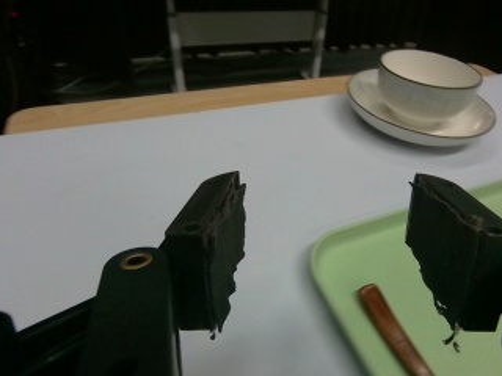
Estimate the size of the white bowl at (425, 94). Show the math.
Real size ≈ 10.4 cm
Opposite edges: (378, 86), (479, 86)
Apparent size = 479 − 378 = 101 px
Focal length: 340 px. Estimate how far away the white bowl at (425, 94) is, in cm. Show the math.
Distance from the camera = focal length × real size ÷ apparent size = 340 × 10.4 ÷ 101 = 35.0 cm
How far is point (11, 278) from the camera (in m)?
0.220
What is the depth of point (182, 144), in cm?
35.1
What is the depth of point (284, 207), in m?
0.295
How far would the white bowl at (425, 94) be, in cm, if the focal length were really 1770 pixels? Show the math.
Distance from the camera = focal length × real size ÷ apparent size = 1770 × 10.4 ÷ 101 = 182.3 cm
